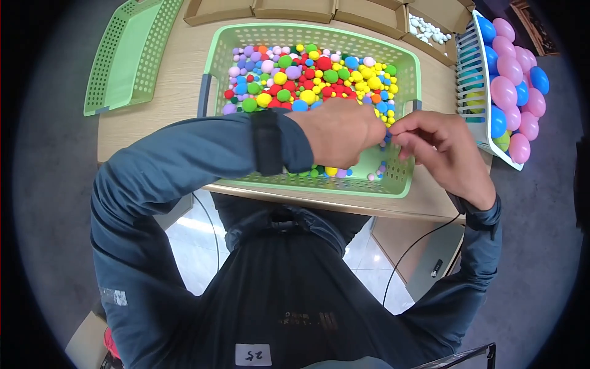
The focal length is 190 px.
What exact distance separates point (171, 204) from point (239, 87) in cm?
21.9

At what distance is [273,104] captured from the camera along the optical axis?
0.926 ft

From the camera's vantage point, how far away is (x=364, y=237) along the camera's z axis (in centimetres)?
122.8

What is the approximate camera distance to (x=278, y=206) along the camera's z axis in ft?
1.545

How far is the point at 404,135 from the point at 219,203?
546 mm

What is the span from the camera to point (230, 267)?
1.021 feet

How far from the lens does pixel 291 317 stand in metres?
0.200

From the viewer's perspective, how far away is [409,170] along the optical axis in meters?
0.268

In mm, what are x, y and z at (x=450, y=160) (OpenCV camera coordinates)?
(159, -26, 153)

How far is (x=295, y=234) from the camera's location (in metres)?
0.428

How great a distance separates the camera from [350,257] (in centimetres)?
124.9

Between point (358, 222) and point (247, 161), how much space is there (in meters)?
0.499

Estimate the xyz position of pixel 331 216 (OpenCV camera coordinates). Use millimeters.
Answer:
(87, 90, 535)

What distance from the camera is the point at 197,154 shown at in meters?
0.144

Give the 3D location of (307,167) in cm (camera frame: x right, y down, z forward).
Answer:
(0.6, -1.8, 18.5)
